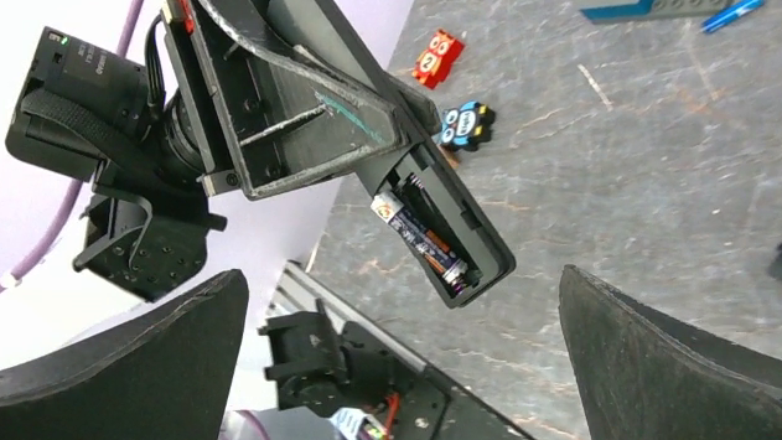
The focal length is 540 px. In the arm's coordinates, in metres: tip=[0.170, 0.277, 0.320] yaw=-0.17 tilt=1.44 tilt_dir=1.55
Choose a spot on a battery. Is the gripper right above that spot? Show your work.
Battery: at (421, 239)
Where the gripper would land: (765, 400)
Gap right in the picture ~ -0.025 m
Gap up in the picture ~ 0.032 m
Picture right, in the arm's axes = (cos(yaw), sin(yaw)) = (cos(-0.17), sin(-0.17)) = (0.986, -0.169)
Picture up, in the arm's axes = (-sin(yaw), cos(yaw)) = (0.169, 0.986)
Move = gap right * picture right + gap up * picture up = -0.025 * (0.986, -0.169) + 0.032 * (0.169, 0.986) = (-0.019, 0.036) m
Target = tip + move = (0.170, 0.277) + (-0.019, 0.036) = (0.151, 0.313) m
Length of the move = sqrt((-0.019)**2 + 0.036**2) = 0.041 m
Lined up (within 0.02 m)? 0.041 >= 0.02, so no
